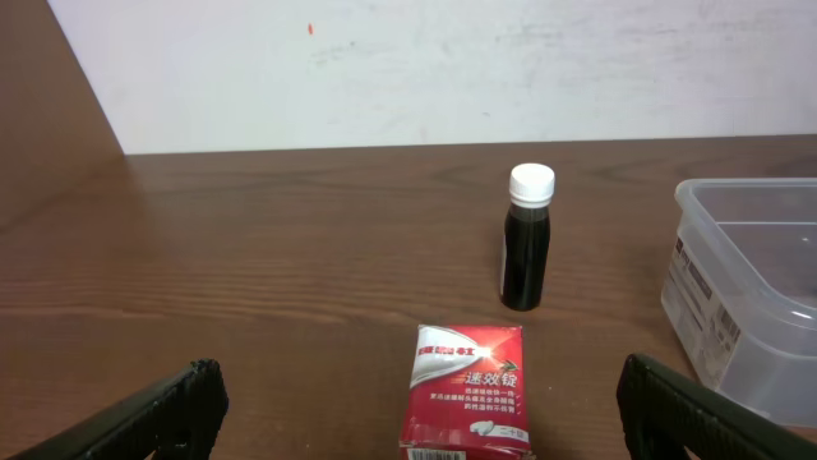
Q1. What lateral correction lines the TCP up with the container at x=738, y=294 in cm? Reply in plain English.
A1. The side-to-side move that centers the gripper on the container at x=738, y=294 is 18.4 centimeters to the right.

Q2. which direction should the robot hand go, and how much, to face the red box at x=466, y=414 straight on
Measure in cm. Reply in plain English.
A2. The horizontal and vertical correction to target the red box at x=466, y=414 is 2.7 centimeters to the right and 9.3 centimeters down.

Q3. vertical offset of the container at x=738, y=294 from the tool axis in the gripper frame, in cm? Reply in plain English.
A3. The up/down offset of the container at x=738, y=294 from the tool axis, in gripper coordinates, is 6.1 centimeters down.

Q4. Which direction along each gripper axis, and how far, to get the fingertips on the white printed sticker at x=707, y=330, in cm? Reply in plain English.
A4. In the end effector's frame, the offset from the fingertips to the white printed sticker at x=707, y=330 is 19.3 centimeters to the right, 10.3 centimeters down and 14.0 centimeters forward.

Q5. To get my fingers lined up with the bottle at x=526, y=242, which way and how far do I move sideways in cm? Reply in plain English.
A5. The lateral move that lines the hand up with the bottle at x=526, y=242 is 8.3 centimeters to the right.

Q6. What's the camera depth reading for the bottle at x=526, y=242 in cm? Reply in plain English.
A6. The camera is separated from the bottle at x=526, y=242 by 29.6 centimeters.

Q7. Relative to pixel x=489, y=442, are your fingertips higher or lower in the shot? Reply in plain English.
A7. In the shot, the fingertips appear higher than pixel x=489, y=442.

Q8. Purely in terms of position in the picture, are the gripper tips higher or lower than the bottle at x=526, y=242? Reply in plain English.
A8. The gripper tips are lower in the picture.

